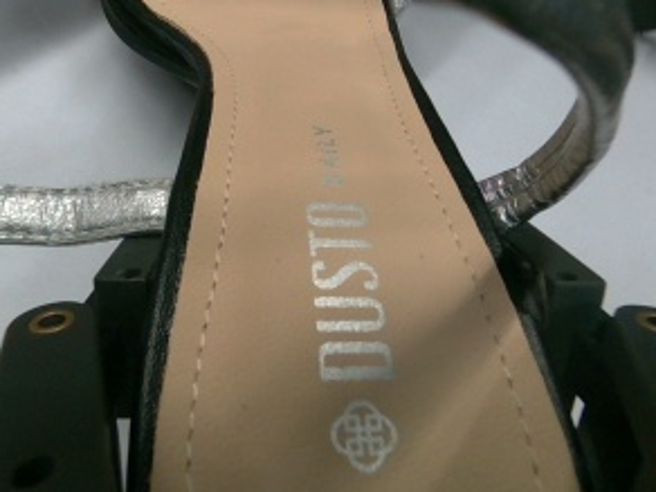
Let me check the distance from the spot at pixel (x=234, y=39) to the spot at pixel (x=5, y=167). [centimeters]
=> 7.8 centimetres.
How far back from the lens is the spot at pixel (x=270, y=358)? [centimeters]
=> 6.4 centimetres.
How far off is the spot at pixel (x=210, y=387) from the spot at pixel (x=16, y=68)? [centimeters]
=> 14.7 centimetres.
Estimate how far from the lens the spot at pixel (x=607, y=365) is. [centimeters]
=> 7.0 centimetres.
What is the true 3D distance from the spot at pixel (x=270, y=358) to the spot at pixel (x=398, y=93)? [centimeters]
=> 7.0 centimetres.
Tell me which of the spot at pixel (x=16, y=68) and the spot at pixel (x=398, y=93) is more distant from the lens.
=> The spot at pixel (x=16, y=68).
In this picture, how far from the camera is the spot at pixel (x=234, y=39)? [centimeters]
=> 11.8 centimetres.
